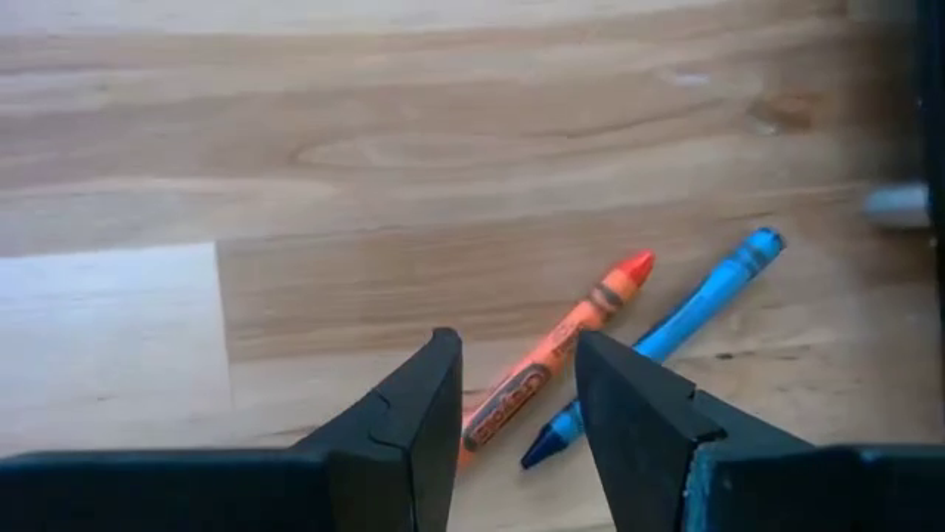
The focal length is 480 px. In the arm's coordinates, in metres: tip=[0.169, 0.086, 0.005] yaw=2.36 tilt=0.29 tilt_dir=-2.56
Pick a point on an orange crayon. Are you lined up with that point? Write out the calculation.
Orange crayon: pixel (554, 359)
Where the gripper would land: (515, 328)
Offset right in the image ≈ 0.010 m
Offset up in the image ≈ -0.007 m
Image right, in the arm's axes = (cos(yaw), sin(yaw)) = (cos(2.36), sin(2.36)) = (-0.710, 0.704)
Image up, in the arm's axes = (-sin(yaw), cos(yaw)) = (-0.704, -0.710)
Move = offset right × image right + offset up × image up = 0.010 × (-0.710, 0.704) + (-0.007) × (-0.704, -0.710) = (-0.002, 0.012) m
Goal = tip + move = (0.169, 0.086) + (-0.002, 0.012) = (0.167, 0.098) m
Distance to move = √((-0.002)² + 0.012²) = 0.012 m
Lined up (within 0.02 m)? 0.012 < 0.02, so yes
